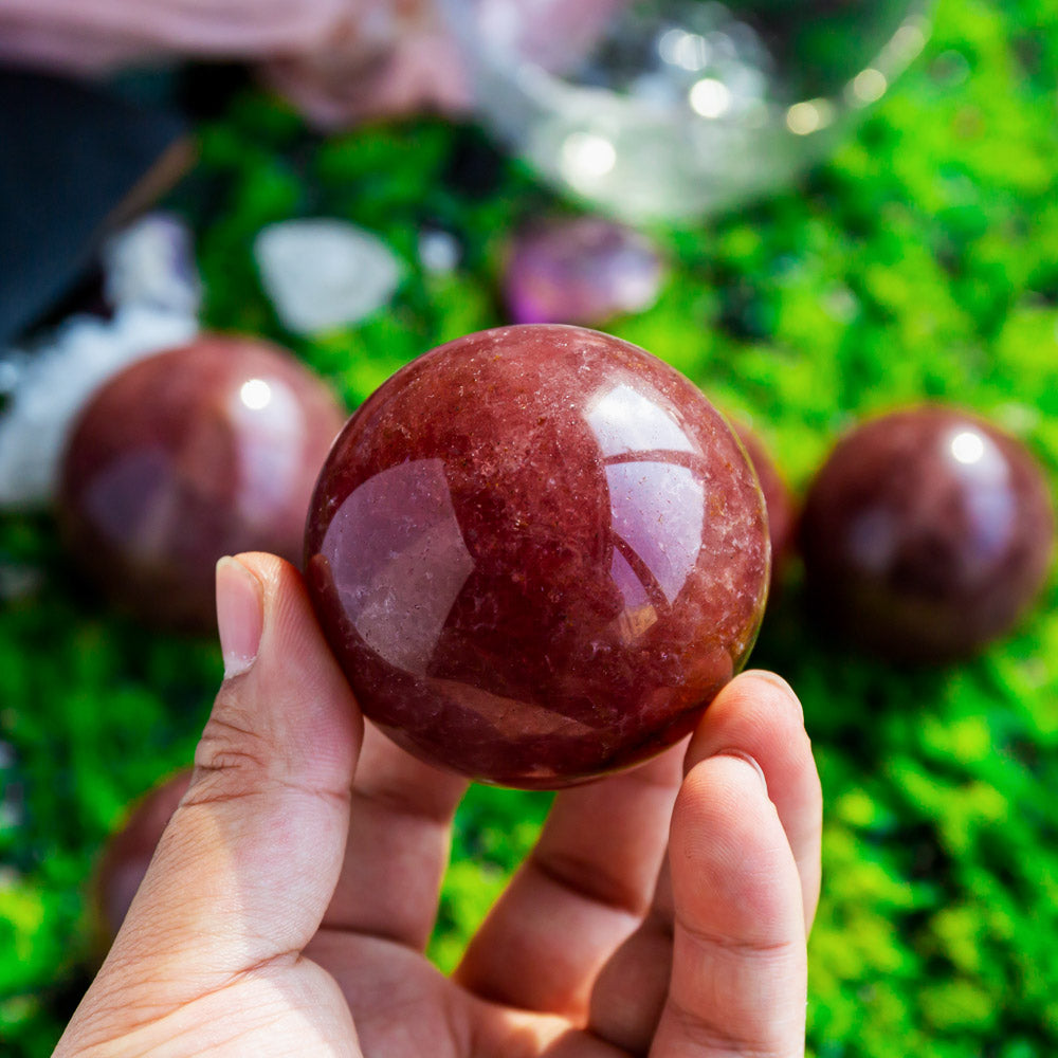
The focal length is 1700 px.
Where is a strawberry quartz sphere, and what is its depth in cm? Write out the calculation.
Location: (537, 557)
Endpoints: (391, 737), (680, 376)
Size in pixels = √((680 − 391)² + (737 − 376)²) = 462 px
True size ≈ 5.8 cm
Depth = focal length × true size / size in pixels = 1700 × 5.8 / 462 = 21.3 cm
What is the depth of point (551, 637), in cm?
20.9
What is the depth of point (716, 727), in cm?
22.6
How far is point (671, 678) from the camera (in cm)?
21.5
